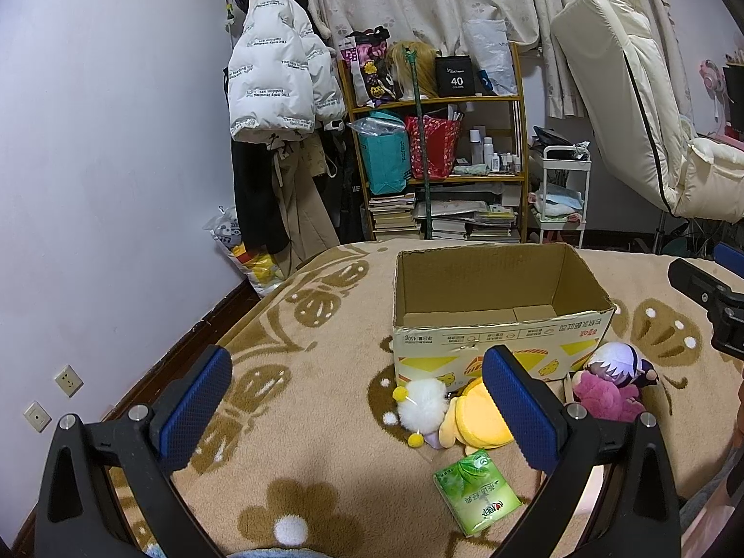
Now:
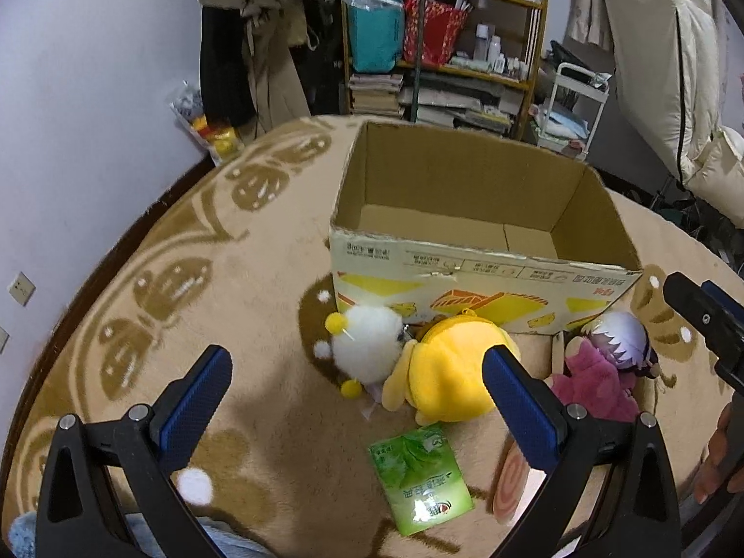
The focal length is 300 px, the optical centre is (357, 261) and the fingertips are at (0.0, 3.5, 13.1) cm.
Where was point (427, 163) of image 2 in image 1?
[447, 276]
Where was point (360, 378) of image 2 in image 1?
[421, 429]
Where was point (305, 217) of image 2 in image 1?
[360, 328]
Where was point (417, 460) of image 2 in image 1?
[471, 475]
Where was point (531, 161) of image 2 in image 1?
[525, 254]
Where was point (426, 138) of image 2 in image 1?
[444, 256]
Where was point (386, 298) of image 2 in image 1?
[432, 372]
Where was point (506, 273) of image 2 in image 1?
[509, 336]
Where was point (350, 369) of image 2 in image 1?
[413, 424]
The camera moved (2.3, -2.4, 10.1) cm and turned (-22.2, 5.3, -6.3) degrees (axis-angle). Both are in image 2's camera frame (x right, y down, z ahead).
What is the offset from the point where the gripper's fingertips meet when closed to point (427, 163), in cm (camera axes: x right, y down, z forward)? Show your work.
Match in image 1: (447, 276)
Lens distortion: small
Without the rotation = (447, 276) rotated by (22.2, -5.3, 6.3) degrees = (425, 166)
Parallax in y = 166 - 163 = 3 px, too small to triangulate
Depth ≈ 27.8 cm
Right of the camera ≈ 6.9 cm
Down from the camera ≈ -9.6 cm
Offset = (right, down, depth) - fingertips = (6.9, -9.6, 27.8) - (0.0, 3.5, 13.1) = (6.9, -13.1, 14.7) cm
Would the fingertips close on that exact spot? no
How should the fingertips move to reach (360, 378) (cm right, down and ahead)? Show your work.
Match in image 1: (421, 429)
Lens distortion: too large to triangulate
Depth ≈ 20.4 cm
Right of the camera ≈ 0.3 cm
Down from the camera ≈ 8.4 cm
Offset = (right, down, depth) - fingertips = (0.3, 8.4, 20.4) - (0.0, 3.5, 13.1) = (0.3, 4.9, 7.3) cm
Would the fingertips close on that exact spot? no
